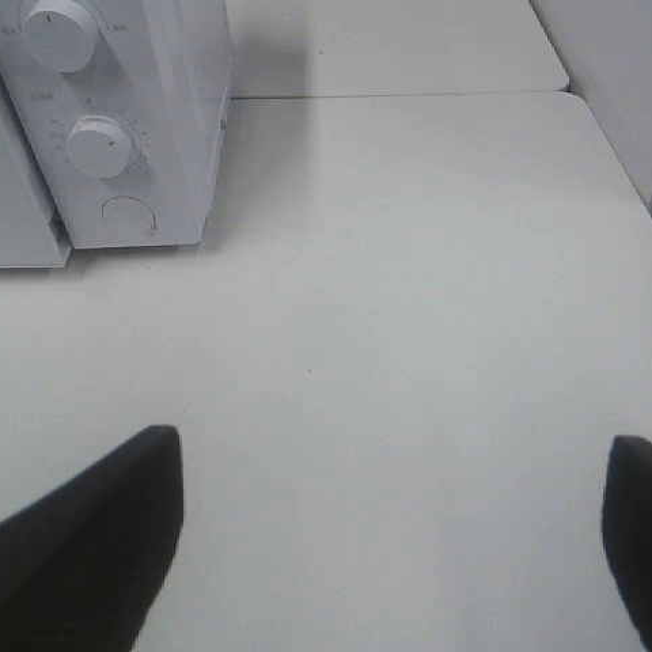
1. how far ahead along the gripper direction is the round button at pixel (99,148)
Along where the gripper points, the separation between its tips and the round button at pixel (99,148) is 33.9 cm.
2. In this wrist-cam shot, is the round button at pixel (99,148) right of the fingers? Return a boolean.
false
